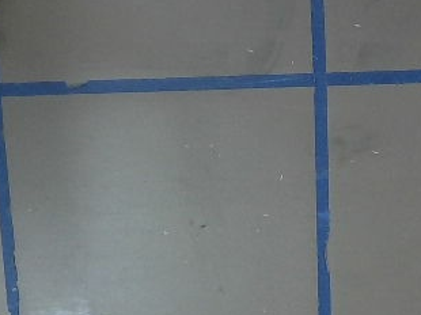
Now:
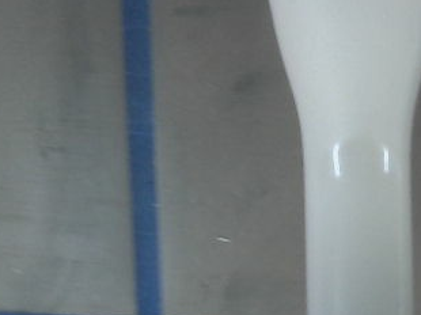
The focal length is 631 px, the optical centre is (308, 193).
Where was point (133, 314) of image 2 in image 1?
[310, 70]
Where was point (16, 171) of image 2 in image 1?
out of view
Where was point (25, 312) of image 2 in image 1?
[253, 74]
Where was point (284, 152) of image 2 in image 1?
out of view
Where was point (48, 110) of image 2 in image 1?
out of view
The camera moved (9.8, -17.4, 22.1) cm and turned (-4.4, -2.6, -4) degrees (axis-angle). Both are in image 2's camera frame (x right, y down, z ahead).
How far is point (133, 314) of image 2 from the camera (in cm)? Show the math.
Same point in image 1: (310, 70)
Lens distortion: small
With the camera's turn undone = (310, 70) rotated by (4.4, 2.6, 4) degrees = (349, 20)
Shift in y = 20 - 314 = -294 px
Pixels from centre = 20 - 193 = -173 px
Depth = (focal length × move down - pixels from centre × move ahead) / shift = (631 × (-17.4) - (-173) × 22.1) / (-294) = (-10979.4 - (-3823.3)) / (-294) = -7156.1 / (-294) = 24.3 cm
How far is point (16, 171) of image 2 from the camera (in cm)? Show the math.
Same point in image 1: out of view, so can't triangulate
Depth by eye ≈ 23.3 cm
